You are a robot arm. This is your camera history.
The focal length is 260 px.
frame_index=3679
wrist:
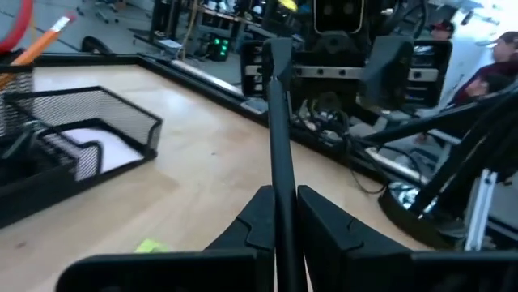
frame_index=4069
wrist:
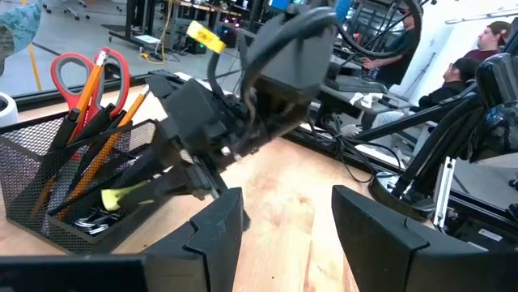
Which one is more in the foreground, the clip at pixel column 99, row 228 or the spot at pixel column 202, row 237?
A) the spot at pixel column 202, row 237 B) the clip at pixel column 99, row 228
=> A
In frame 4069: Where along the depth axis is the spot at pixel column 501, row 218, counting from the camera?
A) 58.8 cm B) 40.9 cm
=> A
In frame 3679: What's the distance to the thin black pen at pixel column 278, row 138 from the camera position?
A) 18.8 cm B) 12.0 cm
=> B
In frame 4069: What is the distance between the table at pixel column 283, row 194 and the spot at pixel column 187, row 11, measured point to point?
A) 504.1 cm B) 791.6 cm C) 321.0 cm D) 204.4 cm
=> A
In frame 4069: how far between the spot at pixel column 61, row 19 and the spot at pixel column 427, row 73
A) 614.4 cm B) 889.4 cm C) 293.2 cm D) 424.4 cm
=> A
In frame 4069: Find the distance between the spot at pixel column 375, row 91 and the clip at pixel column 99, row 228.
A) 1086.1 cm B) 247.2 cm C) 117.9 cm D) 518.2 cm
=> C
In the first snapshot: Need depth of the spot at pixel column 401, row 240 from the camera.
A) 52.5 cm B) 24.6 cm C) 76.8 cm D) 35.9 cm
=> D
